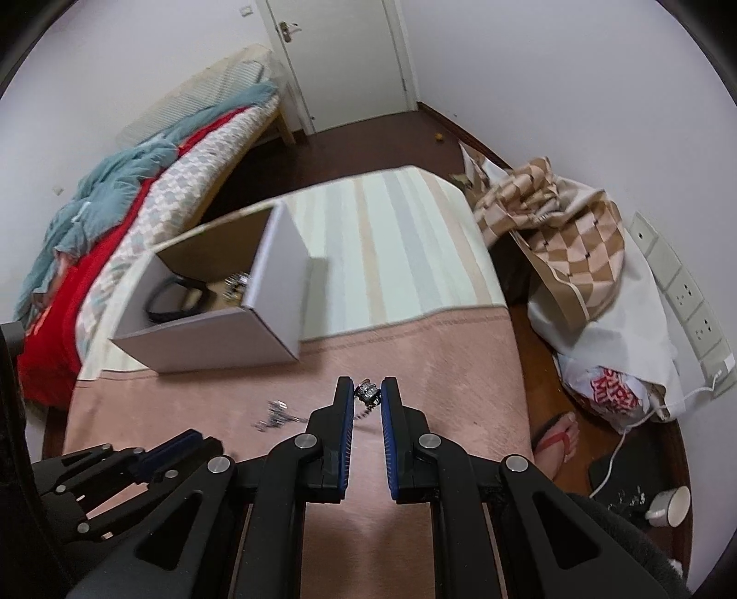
I need to know if the spot at column 408, row 389 is closer than 10 cm to the camera.
no
Tell me which of the spot at column 233, row 87 and the spot at column 258, row 292 is more distant from the lens.
the spot at column 233, row 87
What's the camera's distance to the spot at column 196, row 419, in cm?
about 20.2 cm
Depth reading at the spot at column 499, row 120, in cm?
about 89.7 cm
I wonder if the spot at column 160, row 398 is further away from the camera than the spot at column 351, row 102.
no
Between the spot at column 196, row 419 and the spot at column 160, row 398, how far is it, in cm?
about 6.5 cm
